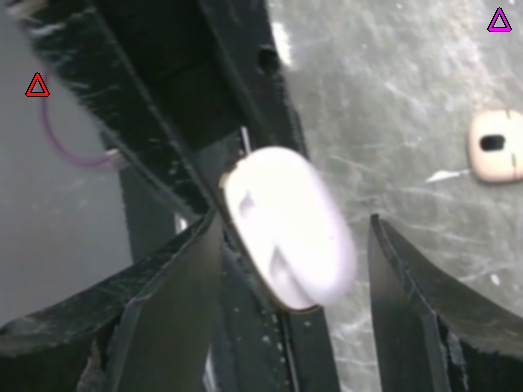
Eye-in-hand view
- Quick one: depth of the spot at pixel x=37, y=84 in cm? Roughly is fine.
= 54
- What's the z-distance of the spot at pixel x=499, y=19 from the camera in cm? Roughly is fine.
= 41
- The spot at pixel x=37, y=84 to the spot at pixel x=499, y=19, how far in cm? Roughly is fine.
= 43
